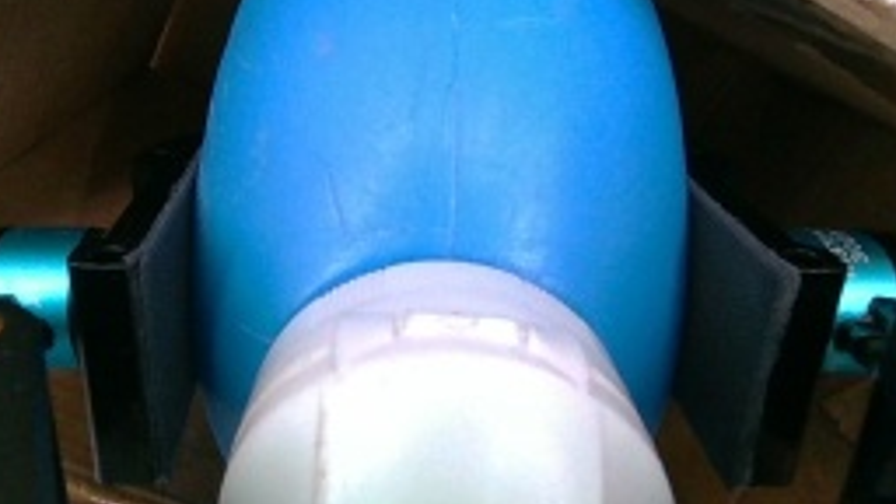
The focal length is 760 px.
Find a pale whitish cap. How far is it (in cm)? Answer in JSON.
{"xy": [442, 460], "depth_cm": 5.6}
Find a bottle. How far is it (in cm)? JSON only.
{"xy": [439, 225], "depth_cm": 7.7}
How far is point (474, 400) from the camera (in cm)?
5.8
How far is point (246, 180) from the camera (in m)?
0.09
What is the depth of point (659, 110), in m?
0.09
